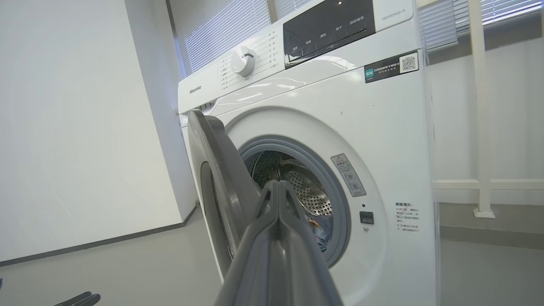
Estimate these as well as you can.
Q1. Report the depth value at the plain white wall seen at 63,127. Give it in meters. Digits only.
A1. 1.27

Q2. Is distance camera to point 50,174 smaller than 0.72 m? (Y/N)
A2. N

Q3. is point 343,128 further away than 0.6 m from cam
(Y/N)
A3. N

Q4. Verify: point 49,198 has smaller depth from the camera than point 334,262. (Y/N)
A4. N

